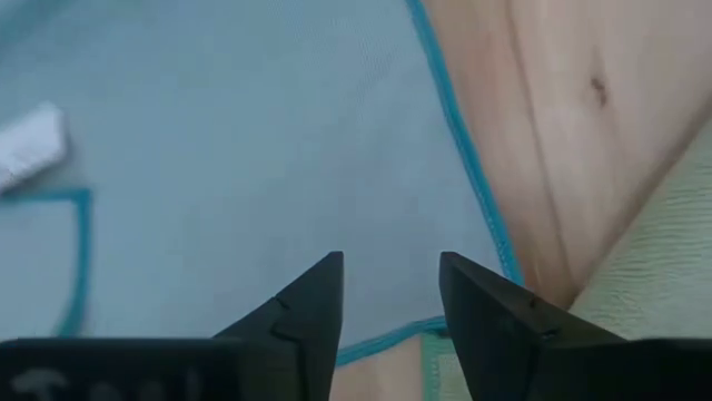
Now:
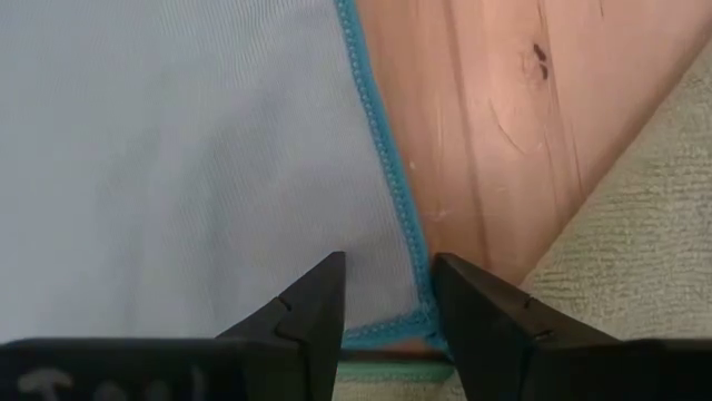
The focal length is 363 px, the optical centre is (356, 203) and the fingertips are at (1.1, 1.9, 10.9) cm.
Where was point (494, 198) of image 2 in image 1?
[567, 201]
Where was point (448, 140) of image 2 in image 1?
[524, 159]
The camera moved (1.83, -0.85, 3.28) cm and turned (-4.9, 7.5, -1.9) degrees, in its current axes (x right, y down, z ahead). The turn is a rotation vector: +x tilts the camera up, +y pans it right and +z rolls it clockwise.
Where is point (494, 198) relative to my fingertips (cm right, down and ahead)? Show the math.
Same point in image 1: (567, 201)
Lens distortion: small
With the camera's turn undone = (567, 201) rotated by (4.9, -7.5, 1.9) degrees = (509, 177)
Disparity in y = 177 - 198 = -21 px
Pixels from centre = 177 - 203 = -26 px
Depth = (focal length * move down - pixels from centre * move ahead) / disparity = (363 * (-0.85) - (-26) * 3.28) / (-21) = (-308.55 - (-85.28)) / (-21) = -223.27 / (-21) = 10.6 cm
Right of the camera = (x - centre x) * depth / focal length = (494 - 356) * 10.6 / 363 = 4.0 cm
Down from the camera = (y - centre y) * depth / focal length = (198 - 203) * 10.6 / 363 = -0.1 cm
From the fingertips = (right, down, depth) - fingertips = (4.0, -0.1, 10.6) - (1.1, 1.9, 10.9) = (2.9, -2.0, -0.3) cm
Between the fingers? no
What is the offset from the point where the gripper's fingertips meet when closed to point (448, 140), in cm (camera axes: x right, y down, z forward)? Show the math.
Same point in image 1: (524, 159)
Lens distortion: small
With the camera's turn undone = (524, 159) rotated by (4.9, -7.5, 1.9) degrees = (473, 135)
Disparity in x = 473 - 448 = 25 px
Pixels from centre = 473 - 356 = 117 px
Depth = (focal length * move right - pixels from centre * move ahead) / disparity = (363 * 1.83 - 117 * 3.28) / 25 = (664.29 - 383.76) / 25 = 280.53 / 25 = 11.2 cm
Right of the camera = (x - centre x) * depth / focal length = (448 - 356) * 11.2 / 363 = 2.8 cm
Down from the camera = (y - centre y) * depth / focal length = (140 - 203) * 11.2 / 363 = -1.9 cm
From the fingertips = (right, down, depth) - fingertips = (2.8, -1.9, 11.2) - (1.1, 1.9, 10.9) = (1.7, -3.8, 0.3) cm
Between the fingers? no
